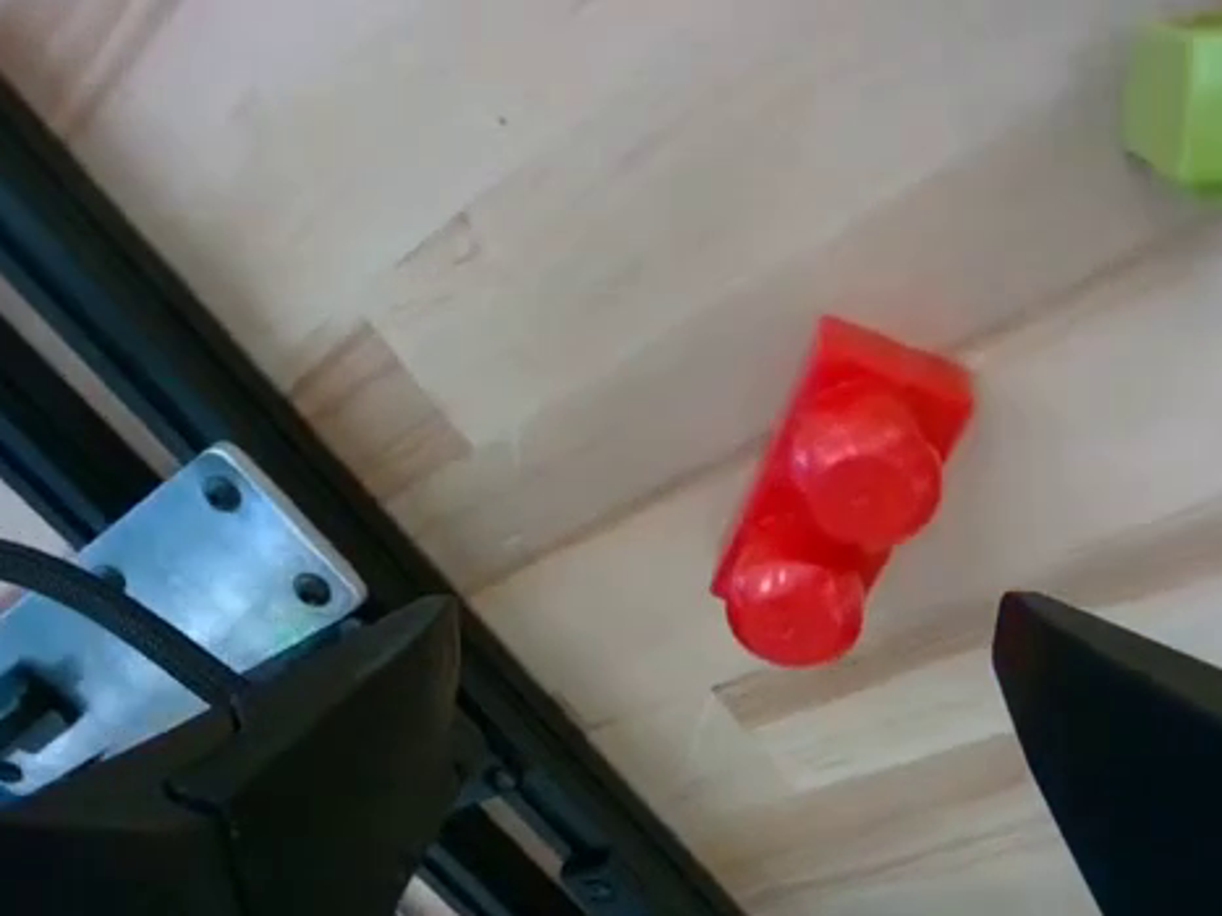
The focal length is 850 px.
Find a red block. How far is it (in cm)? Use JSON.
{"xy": [843, 498], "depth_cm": 14.5}
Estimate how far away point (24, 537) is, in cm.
26.0
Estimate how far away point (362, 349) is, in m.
0.197
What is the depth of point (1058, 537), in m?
0.182
